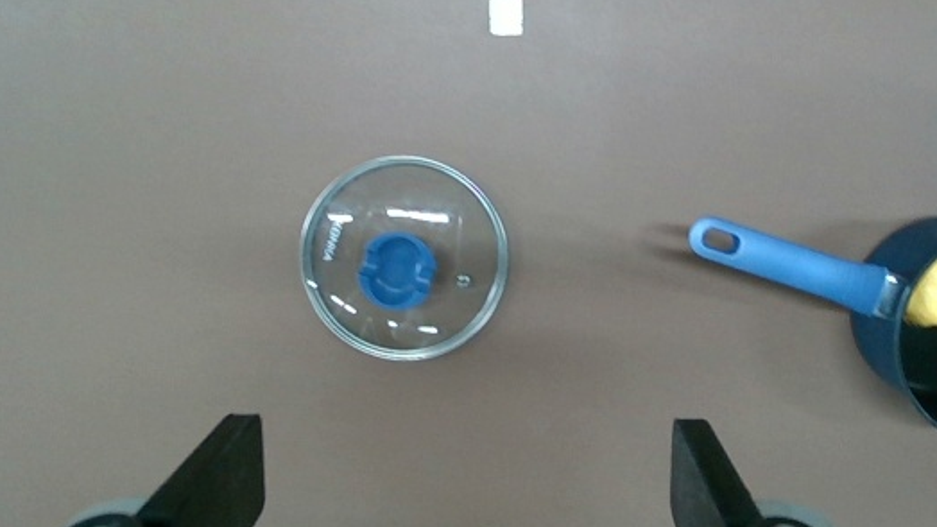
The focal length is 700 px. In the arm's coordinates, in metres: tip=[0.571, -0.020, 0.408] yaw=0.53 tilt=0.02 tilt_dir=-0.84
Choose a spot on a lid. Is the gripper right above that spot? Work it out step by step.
Lid: at (404, 255)
Spot straight below the gripper: (500, 189)
Gap right in the image: about -0.074 m
Gap up in the image: about -0.043 m
Image right, in the arm's axes = (cos(yaw), sin(yaw)) = (cos(0.53), sin(0.53)) = (0.863, 0.506)
Image up, in the arm's axes = (-sin(yaw), cos(yaw)) = (-0.506, 0.863)
Move = gap right * image right + gap up * image up = -0.074 * (0.863, 0.506) + (-0.043) * (-0.506, 0.863) = (-0.042, -0.075) m
New position = tip + move = (0.571, -0.020) + (-0.042, -0.075) = (0.529, -0.095) m
Length of the move = sqrt((-0.042)^2 + (-0.075)^2) = 0.086 m
Lined up (within 0.02 m)? 0.086 >= 0.02, so no
